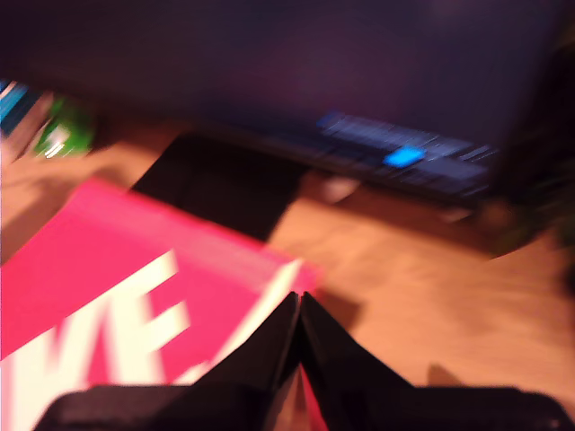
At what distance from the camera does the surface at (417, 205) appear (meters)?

around 0.473 m

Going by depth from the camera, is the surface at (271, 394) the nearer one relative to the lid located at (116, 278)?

yes

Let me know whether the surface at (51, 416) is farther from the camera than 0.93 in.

yes

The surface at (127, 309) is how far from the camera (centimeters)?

around 27.8 cm

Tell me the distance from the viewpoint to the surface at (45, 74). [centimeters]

around 39.6 cm

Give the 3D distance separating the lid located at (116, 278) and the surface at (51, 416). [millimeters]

around 257 mm

